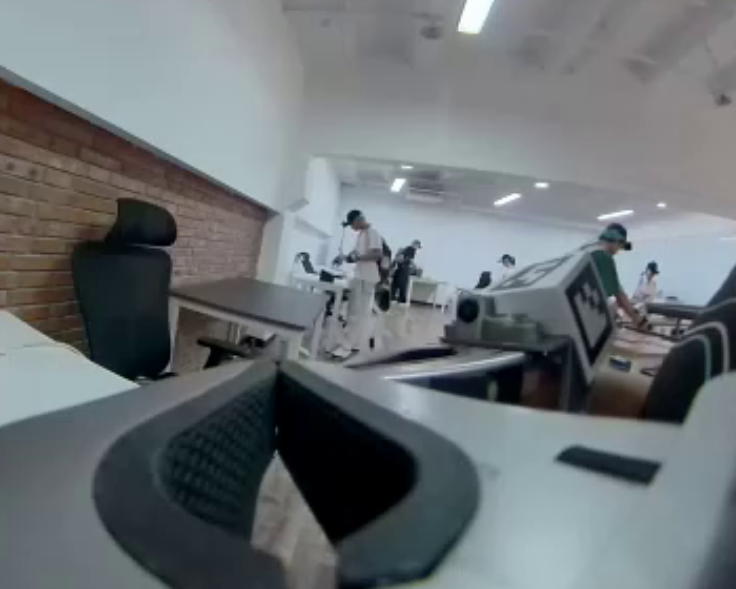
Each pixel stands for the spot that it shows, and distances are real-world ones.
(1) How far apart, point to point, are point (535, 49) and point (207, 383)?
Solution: Approximately 3.70 m
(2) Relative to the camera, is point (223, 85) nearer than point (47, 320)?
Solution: No
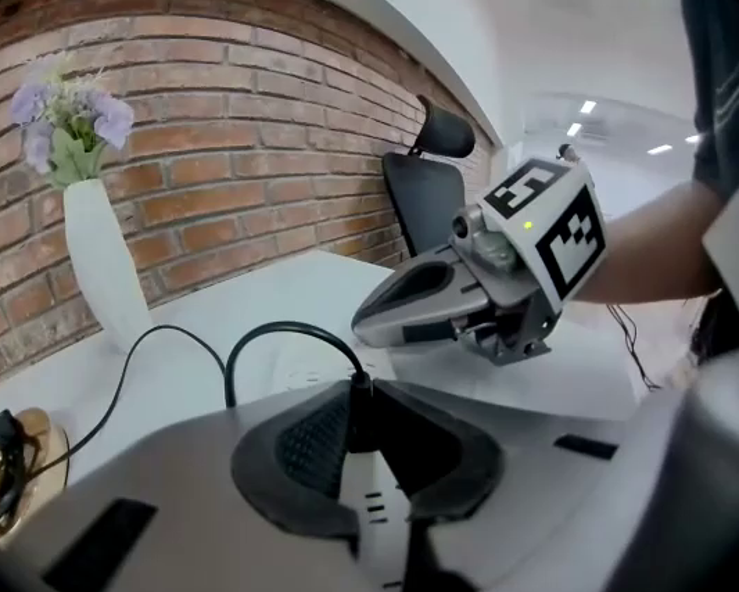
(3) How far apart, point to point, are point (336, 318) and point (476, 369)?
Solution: Approximately 0.17 m
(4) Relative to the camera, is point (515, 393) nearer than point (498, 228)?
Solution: No
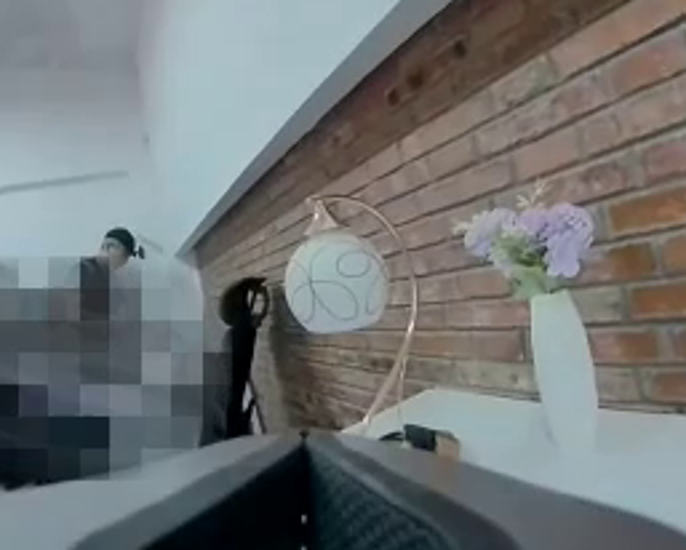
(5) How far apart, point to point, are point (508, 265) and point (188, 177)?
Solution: Approximately 1.74 m
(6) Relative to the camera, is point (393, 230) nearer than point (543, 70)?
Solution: No
